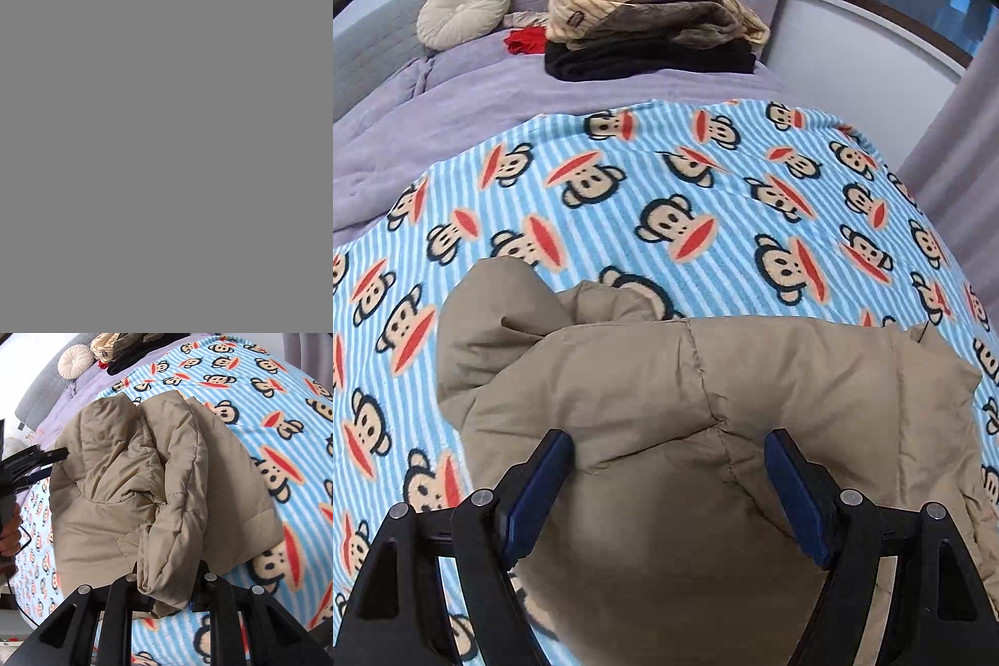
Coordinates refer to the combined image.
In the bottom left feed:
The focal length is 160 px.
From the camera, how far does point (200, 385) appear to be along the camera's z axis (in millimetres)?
294

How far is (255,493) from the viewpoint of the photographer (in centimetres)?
15.5

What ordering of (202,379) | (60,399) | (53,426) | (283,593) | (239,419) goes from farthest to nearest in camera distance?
(60,399) → (53,426) → (202,379) → (239,419) → (283,593)

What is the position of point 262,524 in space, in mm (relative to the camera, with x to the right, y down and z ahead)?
(104, 26, 148)

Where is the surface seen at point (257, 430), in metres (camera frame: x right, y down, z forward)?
(0.145, -0.113, 0.207)

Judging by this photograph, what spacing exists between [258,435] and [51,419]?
1527 millimetres

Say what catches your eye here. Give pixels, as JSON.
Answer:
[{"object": "grey headboard", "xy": [44, 389]}, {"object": "jacket", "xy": [113, 492]}]

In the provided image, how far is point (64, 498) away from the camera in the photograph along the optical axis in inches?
8.66

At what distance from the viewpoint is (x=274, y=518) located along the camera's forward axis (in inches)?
5.85

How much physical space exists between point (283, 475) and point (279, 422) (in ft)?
0.326

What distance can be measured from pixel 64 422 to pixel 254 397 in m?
0.883

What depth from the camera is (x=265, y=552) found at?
154mm

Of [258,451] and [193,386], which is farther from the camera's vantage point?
[193,386]

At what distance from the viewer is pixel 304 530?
14.4 centimetres

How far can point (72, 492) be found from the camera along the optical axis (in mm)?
219

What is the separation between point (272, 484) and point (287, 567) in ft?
0.367

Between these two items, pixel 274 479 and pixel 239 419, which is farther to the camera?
pixel 239 419

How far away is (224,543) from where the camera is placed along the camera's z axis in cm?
15.0
